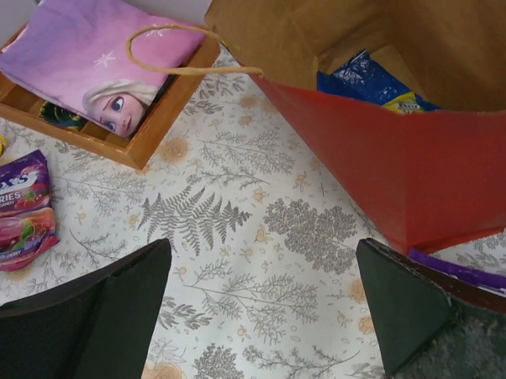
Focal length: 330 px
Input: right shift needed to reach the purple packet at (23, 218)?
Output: no
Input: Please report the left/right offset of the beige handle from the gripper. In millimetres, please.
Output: 7 millimeters to the left
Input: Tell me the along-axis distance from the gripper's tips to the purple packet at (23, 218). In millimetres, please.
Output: 192 millimeters
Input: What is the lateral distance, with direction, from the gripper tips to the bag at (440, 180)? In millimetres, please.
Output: 131 millimeters to the right
